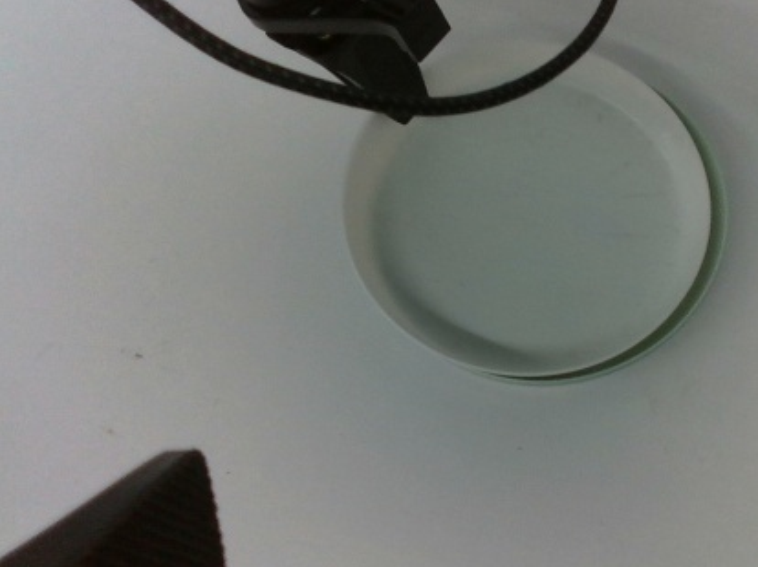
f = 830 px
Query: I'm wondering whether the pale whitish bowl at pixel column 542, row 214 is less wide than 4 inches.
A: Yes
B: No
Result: B: No
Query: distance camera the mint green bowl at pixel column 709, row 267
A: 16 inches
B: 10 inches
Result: A: 16 inches
